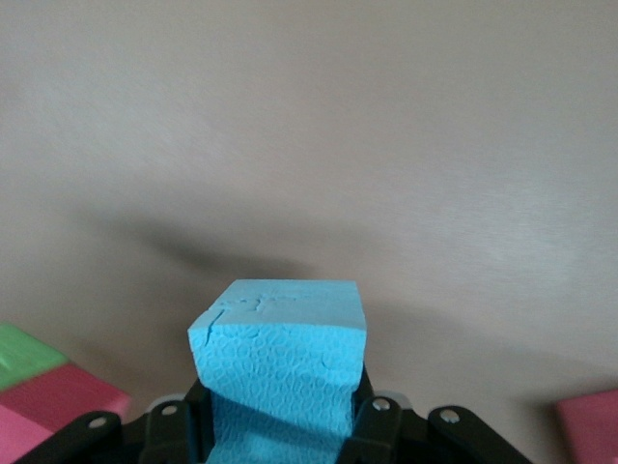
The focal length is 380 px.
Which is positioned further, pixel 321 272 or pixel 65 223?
pixel 65 223

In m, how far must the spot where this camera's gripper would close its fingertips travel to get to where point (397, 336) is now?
0.11

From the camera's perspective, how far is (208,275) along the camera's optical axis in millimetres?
268

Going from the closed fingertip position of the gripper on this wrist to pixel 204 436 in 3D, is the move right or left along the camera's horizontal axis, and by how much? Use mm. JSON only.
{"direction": "left", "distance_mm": 24}

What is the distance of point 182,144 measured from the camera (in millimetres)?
271

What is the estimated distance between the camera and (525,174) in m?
0.24

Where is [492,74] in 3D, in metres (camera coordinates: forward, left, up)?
(0.239, -0.117, 0.102)

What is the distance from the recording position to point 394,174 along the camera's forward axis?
0.816 feet

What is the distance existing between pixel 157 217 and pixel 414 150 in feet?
0.62

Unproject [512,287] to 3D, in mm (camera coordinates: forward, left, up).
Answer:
(238, -129, -35)

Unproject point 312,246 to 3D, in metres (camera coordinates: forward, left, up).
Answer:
(0.258, -0.001, -0.009)

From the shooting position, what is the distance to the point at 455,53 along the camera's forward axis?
0.794 ft

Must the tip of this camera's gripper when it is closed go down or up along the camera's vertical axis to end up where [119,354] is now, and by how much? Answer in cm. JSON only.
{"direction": "down", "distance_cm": 3.1}

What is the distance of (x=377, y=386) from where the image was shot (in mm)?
252

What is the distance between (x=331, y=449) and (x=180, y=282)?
0.596 feet

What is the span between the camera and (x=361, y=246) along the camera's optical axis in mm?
252

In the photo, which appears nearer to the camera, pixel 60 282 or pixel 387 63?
pixel 387 63

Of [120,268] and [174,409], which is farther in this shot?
[120,268]

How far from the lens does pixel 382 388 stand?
0.25m

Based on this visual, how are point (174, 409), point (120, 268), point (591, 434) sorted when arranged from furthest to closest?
point (120, 268)
point (591, 434)
point (174, 409)

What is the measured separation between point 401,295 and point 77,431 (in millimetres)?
193

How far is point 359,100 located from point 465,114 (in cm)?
7.0

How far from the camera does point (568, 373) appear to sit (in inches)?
9.19

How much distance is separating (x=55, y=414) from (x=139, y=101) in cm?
20.9

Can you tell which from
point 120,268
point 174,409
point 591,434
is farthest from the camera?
point 120,268

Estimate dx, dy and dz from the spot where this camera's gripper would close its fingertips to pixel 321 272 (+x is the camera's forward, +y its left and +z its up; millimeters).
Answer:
(93, -17, 33)

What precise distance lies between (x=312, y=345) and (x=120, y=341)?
21.9 centimetres
